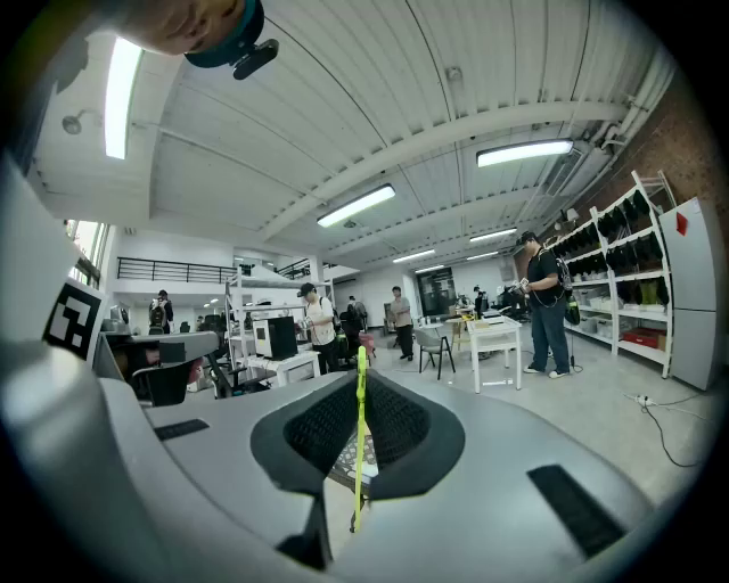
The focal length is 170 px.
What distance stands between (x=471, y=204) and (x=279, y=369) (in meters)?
3.828

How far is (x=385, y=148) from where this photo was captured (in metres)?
1.524

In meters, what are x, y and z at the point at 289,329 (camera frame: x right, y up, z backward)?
(-0.855, -0.472, -1.821)

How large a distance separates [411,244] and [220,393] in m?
4.899

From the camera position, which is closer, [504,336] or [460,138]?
[460,138]

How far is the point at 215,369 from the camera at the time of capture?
4.047 ft

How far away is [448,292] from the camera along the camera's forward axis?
16.686 feet

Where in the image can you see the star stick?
[359, 444]

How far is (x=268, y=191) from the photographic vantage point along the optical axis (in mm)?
1900

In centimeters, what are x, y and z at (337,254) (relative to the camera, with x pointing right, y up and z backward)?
(-69.9, 83.5, -421.3)

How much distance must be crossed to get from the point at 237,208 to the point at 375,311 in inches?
179.10

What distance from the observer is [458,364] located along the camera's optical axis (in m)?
2.527

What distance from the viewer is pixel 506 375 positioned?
175.0cm

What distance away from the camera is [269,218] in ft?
8.162

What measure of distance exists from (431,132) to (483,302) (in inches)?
183.70

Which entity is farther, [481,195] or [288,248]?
[288,248]

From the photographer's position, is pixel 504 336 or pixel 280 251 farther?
pixel 280 251

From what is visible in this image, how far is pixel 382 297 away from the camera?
5.430 meters
